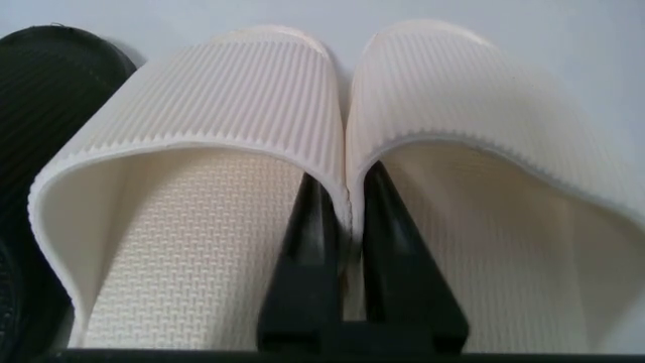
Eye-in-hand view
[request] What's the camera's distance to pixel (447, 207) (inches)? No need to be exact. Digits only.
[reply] 5
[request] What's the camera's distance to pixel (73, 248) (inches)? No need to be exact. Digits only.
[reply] 4
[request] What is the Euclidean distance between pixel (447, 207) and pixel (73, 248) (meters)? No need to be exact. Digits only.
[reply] 0.13
